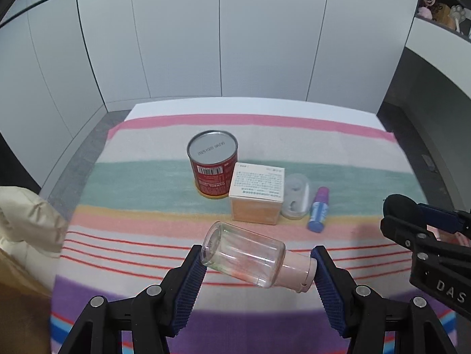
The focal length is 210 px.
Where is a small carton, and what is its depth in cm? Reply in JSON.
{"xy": [255, 195], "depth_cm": 19.3}
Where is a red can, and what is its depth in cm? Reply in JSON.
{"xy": [212, 152], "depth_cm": 21.0}
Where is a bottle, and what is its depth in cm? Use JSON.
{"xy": [255, 259], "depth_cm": 10.5}
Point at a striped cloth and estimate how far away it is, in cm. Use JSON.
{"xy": [251, 347], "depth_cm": 15.8}
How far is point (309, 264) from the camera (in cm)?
10.1
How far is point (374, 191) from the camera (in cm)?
27.1
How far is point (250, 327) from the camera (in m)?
0.170
